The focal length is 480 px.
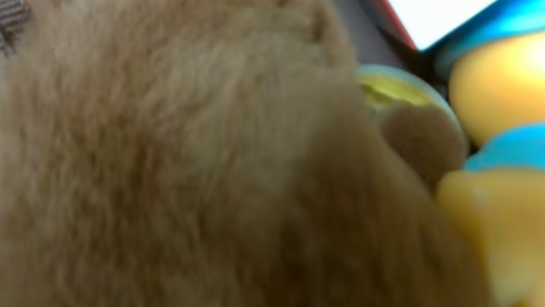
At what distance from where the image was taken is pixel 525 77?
118 millimetres

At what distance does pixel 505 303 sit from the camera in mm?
85

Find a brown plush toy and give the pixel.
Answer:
(202, 192)

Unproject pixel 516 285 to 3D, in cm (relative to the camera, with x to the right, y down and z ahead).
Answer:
(4.4, 2.4, 8.4)

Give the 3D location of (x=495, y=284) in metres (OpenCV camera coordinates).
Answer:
(0.041, 0.024, 0.085)

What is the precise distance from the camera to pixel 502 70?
121 millimetres

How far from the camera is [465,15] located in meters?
0.102

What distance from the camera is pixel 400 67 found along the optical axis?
0.506 ft

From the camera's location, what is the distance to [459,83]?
131mm

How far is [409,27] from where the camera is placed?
10.3cm

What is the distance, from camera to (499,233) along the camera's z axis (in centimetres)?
8.6
